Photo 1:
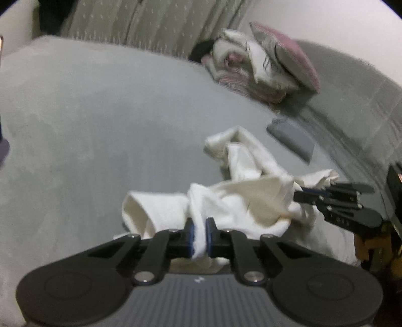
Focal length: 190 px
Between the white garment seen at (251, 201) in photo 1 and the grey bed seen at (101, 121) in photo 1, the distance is 306 mm.
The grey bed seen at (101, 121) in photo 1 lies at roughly 322 mm from the camera.
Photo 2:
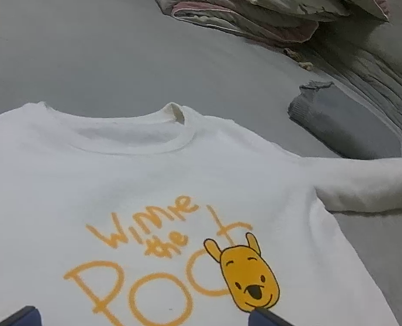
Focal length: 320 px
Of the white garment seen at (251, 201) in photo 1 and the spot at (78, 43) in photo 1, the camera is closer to the white garment seen at (251, 201) in photo 1.
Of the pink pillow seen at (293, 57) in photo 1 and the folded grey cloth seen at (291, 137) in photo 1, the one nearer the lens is the folded grey cloth.
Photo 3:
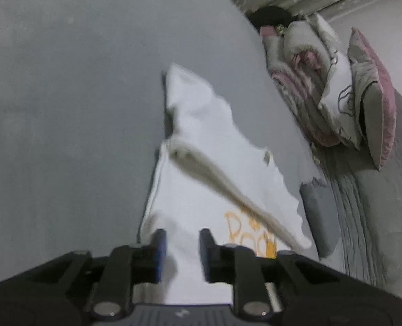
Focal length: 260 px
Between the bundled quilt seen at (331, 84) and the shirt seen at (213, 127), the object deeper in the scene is the bundled quilt.
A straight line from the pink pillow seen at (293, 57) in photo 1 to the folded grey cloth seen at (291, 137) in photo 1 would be 513 mm long.
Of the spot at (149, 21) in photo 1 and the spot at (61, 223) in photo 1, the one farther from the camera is the spot at (149, 21) in photo 1.
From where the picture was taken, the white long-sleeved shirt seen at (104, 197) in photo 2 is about 209 mm away.
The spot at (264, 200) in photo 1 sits 235 mm from the camera.
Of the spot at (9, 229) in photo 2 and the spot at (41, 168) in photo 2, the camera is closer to the spot at (9, 229) in photo 2.
